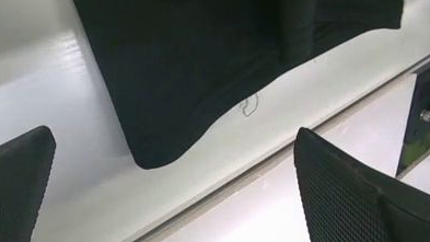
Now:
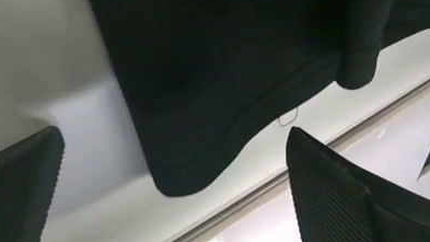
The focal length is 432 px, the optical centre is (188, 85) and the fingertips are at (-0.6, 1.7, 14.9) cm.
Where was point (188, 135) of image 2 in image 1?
[160, 113]
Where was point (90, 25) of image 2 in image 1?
[75, 23]
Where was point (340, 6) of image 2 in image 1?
[276, 2]
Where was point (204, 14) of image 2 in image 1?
[163, 10]
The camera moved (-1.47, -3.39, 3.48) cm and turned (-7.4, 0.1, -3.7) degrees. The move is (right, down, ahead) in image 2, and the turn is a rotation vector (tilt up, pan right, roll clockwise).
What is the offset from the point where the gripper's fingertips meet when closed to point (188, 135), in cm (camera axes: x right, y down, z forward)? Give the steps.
In image 1: (160, 113)
Lens distortion: small
Without the rotation = (160, 113) rotated by (7.4, -0.1, 3.7) degrees = (159, 55)
Shift in y = 55 - 135 = -80 px
Pixels from centre = 55 - 85 = -30 px
Depth = (focal length · move down - pixels from centre · move ahead) / shift = (432 · (-3.39) - (-30) · 3.48) / (-80) = (-1464.48 - (-104.4)) / (-80) = -1360.08 / (-80) = 17.0 cm
Right of the camera = (x - centre x) · depth / focal length = (188 - 188) · 17.0 / 432 = 0.0 cm
Down from the camera = (y - centre y) · depth / focal length = (135 - 85) · 17.0 / 432 = 2.0 cm
Offset = (right, down, depth) - fingertips = (0.0, 2.0, 17.0) - (-0.6, 1.7, 14.9) = (0.6, 0.3, 2.1) cm
Would closing now pinch that exact spot? maybe
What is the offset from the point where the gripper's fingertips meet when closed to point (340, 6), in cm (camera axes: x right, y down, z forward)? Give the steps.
In image 1: (276, 2)
Lens distortion: small
Without the rotation = (276, 2) rotated by (7.4, -0.1, 3.7) degrees = (285, -51)
Shift in y = -51 - 6 = -57 px
Pixels from centre = -51 - 85 = -136 px
Depth = (focal length · move down - pixels from centre · move ahead) / shift = (432 · (-3.39) - (-136) · 3.48) / (-57) = (-1464.48 - (-473.28)) / (-57) = -991.2 / (-57) = 17.4 cm
Right of the camera = (x - centre x) · depth / focal length = (340 - 188) · 17.4 / 432 = 6.1 cm
Down from the camera = (y - centre y) · depth / focal length = (6 - 85) · 17.4 / 432 = -3.2 cm
Offset = (right, down, depth) - fingertips = (6.1, -3.2, 17.4) - (-0.6, 1.7, 14.9) = (6.7, -4.9, 2.5) cm
Would closing now pinch that exact spot? no
